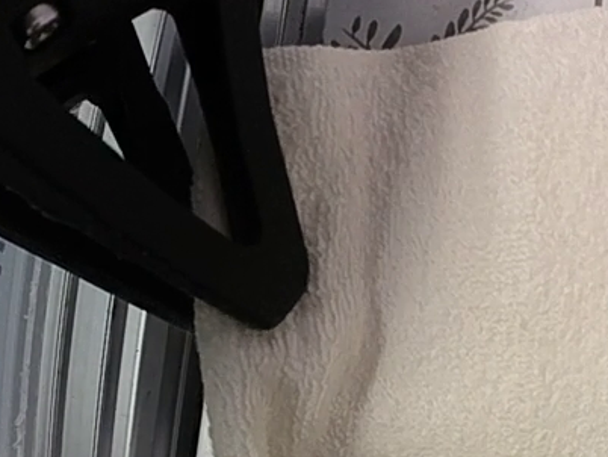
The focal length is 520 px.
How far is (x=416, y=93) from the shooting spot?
10.5 cm

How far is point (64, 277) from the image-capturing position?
0.174m

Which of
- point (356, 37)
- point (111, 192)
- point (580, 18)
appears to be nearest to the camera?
point (111, 192)

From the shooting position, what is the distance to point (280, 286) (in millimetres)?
95

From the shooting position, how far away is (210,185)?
0.370ft

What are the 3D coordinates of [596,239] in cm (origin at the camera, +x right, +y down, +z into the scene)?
(5.3, 0.2, 8.3)

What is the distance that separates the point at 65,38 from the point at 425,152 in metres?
0.070

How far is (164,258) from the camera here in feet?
0.254

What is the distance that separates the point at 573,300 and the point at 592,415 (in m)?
0.021

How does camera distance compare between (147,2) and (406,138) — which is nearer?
(147,2)

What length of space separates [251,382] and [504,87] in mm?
77

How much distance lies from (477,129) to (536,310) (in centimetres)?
3.7

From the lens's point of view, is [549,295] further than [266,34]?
No

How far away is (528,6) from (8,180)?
109mm

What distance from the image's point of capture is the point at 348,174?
0.104 m

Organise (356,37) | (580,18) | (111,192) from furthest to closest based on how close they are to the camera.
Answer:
(356,37) → (580,18) → (111,192)

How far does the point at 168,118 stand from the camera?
0.379 feet

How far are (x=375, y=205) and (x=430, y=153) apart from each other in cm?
1.5

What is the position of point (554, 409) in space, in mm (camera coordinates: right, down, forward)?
(45, 32, 81)

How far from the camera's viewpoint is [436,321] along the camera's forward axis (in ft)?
0.314

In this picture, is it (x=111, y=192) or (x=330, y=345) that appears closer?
(x=111, y=192)

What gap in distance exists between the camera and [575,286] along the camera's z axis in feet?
0.274

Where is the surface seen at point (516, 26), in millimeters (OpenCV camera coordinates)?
(47, -43, 100)
